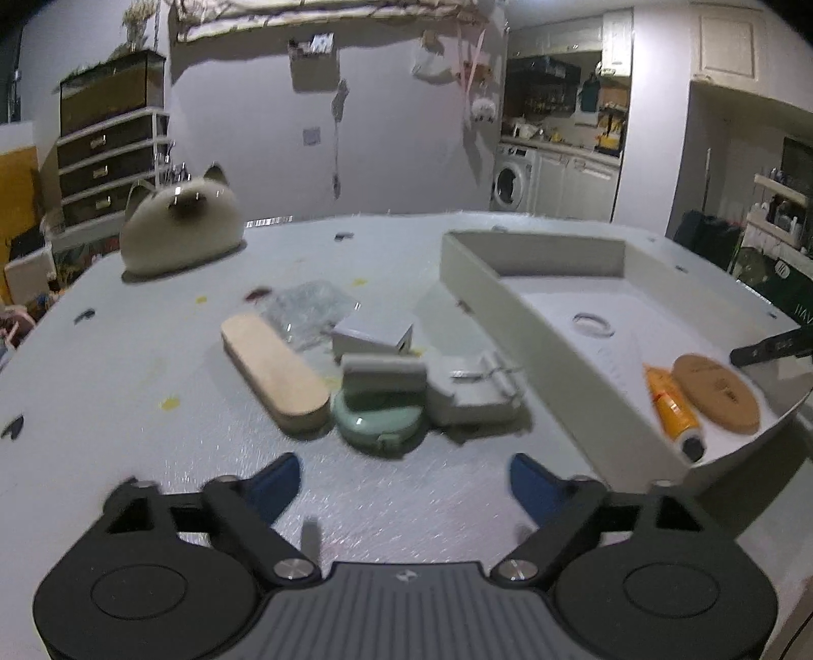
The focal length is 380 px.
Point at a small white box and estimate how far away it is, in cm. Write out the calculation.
Location: (374, 337)
Opposite edges: (331, 335), (412, 327)
Size in pixels = sqrt((412 - 331)^2 + (335 - 327)^2) = 81 px
Actual size ≈ 5.7 cm
Depth = focal length * actual size / size in pixels = 380 * 5.7 / 81 = 26.7 cm
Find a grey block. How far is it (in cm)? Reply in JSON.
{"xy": [383, 377], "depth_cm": 20.6}
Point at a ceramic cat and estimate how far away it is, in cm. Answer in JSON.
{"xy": [180, 223], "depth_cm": 37.9}
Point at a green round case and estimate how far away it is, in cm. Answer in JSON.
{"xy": [379, 424], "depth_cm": 20.1}
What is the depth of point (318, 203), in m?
1.194
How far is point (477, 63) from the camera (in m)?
0.997
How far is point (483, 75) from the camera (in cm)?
103.1
